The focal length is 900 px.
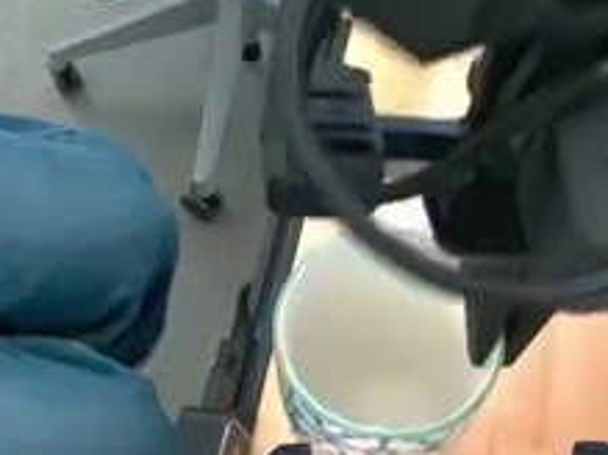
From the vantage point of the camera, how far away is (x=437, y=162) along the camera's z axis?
251 millimetres

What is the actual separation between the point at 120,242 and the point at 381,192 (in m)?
0.50

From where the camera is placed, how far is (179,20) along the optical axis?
153.1 centimetres

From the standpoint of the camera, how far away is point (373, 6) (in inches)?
7.21

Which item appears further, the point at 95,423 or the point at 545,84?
the point at 95,423

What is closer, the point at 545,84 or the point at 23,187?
the point at 545,84

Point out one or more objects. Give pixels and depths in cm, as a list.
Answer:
- held mug (376, 384): 34.1 cm

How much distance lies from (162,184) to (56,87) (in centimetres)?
28.5

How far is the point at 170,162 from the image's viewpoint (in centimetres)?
151.0

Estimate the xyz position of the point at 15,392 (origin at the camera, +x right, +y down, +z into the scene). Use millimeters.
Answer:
(-200, 116, 630)

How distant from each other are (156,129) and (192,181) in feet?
0.52

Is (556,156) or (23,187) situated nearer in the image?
(556,156)

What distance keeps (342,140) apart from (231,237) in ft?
3.92

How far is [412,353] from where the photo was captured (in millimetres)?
332

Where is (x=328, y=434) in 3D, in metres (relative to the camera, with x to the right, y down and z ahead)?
(0.009, 0.070, 0.299)

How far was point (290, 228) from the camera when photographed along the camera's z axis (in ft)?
1.68

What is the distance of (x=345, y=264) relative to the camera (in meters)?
0.33

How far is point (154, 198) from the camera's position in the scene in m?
0.76
